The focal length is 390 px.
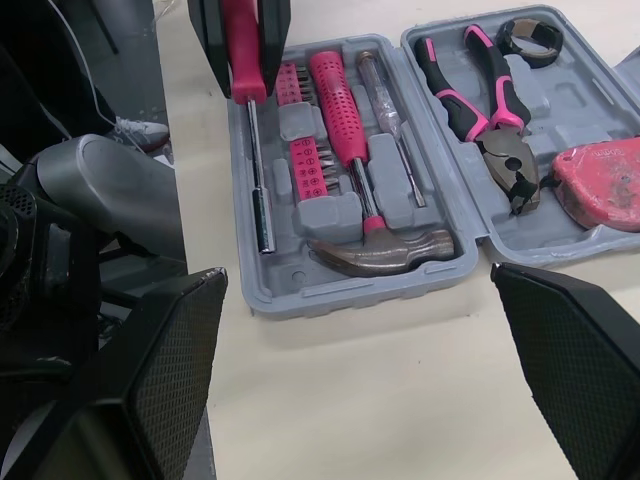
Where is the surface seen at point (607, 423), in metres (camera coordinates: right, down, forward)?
(0.045, 0.028, 0.062)

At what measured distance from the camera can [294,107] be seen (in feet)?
0.848

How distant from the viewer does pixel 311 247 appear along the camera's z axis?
210 mm

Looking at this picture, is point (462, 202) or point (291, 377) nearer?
point (291, 377)

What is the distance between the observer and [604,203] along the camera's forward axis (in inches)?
7.88

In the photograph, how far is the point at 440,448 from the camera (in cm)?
17.2

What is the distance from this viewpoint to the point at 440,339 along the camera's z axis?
193mm

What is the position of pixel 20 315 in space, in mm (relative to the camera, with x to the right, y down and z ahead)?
(-181, 44, 236)

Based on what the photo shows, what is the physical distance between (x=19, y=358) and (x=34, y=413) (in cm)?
3.9

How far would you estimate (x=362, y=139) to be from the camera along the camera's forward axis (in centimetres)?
24.4

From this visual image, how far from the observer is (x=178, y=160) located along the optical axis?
0.270 metres

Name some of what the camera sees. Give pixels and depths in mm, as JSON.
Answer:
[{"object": "pliers", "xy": [509, 101], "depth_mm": 245}, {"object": "tape roll", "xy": [529, 37], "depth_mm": 292}, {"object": "tape measure", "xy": [605, 184], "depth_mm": 207}]

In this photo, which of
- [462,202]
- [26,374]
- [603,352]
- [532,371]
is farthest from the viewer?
[26,374]

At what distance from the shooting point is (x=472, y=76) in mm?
273

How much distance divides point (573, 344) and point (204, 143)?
257mm

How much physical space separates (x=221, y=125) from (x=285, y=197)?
95mm

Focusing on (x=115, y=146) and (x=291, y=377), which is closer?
(x=291, y=377)

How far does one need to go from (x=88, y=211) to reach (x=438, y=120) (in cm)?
30.5
